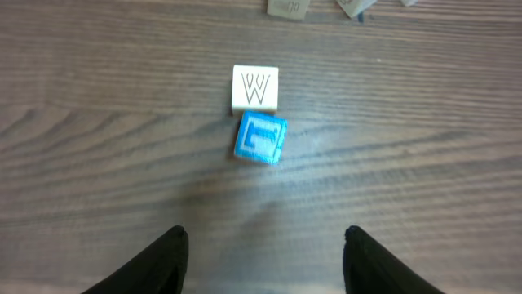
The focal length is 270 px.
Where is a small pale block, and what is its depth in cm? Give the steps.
Position in the image: (254, 78)
Edge pixels: (232, 90), (277, 91)
Size in the image = √((277 − 232)² + (91 − 90)²) = 45 px
Physical size ≈ 3.0 cm
Depth = focal length × physical size / size in the image = 270 × 3.0 / 45 = 18.0 cm
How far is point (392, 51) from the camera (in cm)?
21.6
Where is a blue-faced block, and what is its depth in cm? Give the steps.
Position in the image: (262, 135)
Edge pixels: (255, 160), (266, 115)
Size in the image = √((266 − 255)² + (160 − 115)²) = 46 px
Physical size ≈ 3.0 cm
Depth = focal length × physical size / size in the image = 270 × 3.0 / 46 = 17.6 cm
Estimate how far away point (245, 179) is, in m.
0.200
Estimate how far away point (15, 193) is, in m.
0.190
